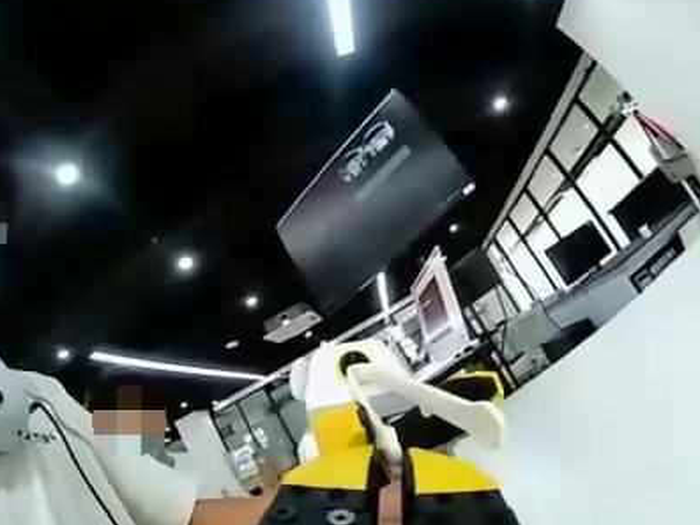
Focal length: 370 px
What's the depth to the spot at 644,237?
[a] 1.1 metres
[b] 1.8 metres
[b]
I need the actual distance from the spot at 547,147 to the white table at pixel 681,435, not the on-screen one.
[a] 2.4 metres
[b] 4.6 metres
[b]
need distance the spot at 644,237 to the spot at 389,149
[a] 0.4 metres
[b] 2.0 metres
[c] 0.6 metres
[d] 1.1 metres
[b]
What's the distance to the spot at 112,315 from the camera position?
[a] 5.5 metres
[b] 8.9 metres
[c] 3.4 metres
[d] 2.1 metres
[c]
